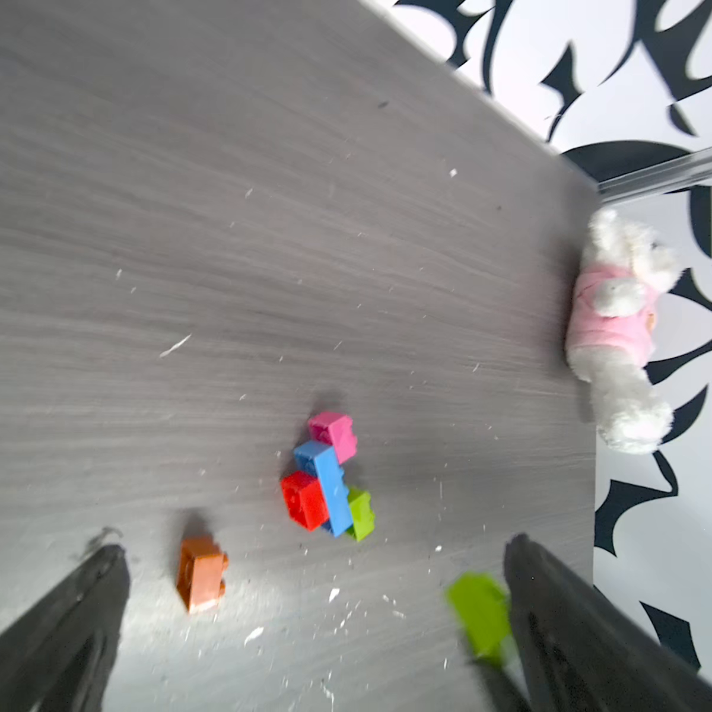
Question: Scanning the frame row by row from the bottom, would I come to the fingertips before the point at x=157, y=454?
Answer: Yes.

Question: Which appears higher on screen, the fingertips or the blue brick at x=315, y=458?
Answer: The blue brick at x=315, y=458 is higher in the picture.

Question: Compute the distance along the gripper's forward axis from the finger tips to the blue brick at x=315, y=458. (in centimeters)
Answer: Looking down the gripper's axis, the fingertips are behind the blue brick at x=315, y=458 by 17.0 cm.

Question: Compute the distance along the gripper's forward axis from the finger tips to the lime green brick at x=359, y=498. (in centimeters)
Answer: Looking down the gripper's axis, the fingertips are behind the lime green brick at x=359, y=498 by 17.2 cm.

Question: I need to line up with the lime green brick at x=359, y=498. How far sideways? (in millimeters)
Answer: Measured sideways from the fingers, the position of the lime green brick at x=359, y=498 is 40 mm right.

